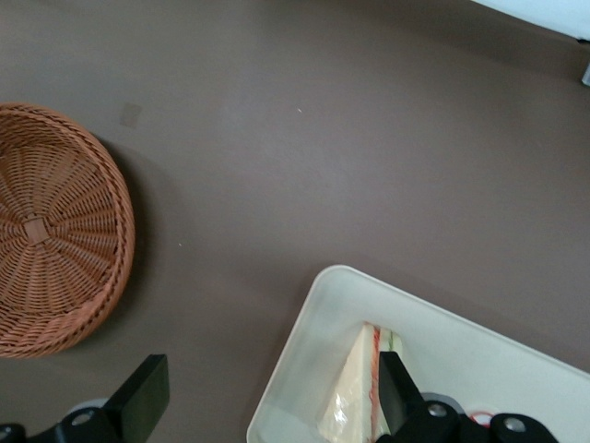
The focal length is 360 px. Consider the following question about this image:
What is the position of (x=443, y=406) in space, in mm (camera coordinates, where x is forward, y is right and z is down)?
(104, 43, 53)

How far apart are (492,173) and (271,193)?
264 millimetres

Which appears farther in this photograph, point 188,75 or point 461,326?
point 188,75

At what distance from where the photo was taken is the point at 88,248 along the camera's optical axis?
1.468ft

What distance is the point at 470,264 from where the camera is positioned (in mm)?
423

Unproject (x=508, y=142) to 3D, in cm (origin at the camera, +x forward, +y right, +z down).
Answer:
(41.7, 24.7, -9.9)

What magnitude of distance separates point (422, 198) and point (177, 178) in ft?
0.998

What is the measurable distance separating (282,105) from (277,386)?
1.138 feet

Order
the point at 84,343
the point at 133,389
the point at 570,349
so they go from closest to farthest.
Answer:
the point at 133,389 < the point at 570,349 < the point at 84,343

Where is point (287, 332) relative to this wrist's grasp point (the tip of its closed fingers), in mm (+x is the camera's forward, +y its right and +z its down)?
(281, -1, 79)

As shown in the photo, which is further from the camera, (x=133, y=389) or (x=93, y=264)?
(x=93, y=264)

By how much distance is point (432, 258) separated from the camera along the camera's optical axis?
0.427 m

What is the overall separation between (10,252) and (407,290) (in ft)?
1.647

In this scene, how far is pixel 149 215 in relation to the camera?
0.456 meters

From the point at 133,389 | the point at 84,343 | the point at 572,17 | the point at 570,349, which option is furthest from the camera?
the point at 84,343

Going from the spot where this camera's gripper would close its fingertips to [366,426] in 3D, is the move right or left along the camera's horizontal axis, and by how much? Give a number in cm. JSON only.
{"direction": "right", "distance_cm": 8.2}

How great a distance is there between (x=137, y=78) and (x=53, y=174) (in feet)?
0.531

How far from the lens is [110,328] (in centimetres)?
46.2

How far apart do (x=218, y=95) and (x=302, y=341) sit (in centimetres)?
32.3

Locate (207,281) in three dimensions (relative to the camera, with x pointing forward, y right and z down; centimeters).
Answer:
(45.1, -11.4, 6.9)

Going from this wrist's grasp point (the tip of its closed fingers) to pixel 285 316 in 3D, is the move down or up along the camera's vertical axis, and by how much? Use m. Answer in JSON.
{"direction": "down", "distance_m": 0.058}

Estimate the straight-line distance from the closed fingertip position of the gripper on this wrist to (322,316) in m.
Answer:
0.281

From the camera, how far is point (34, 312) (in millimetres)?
459

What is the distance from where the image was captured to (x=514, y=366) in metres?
0.417

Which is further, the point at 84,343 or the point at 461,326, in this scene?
the point at 84,343

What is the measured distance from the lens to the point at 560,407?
41.2cm

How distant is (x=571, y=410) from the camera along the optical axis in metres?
0.411
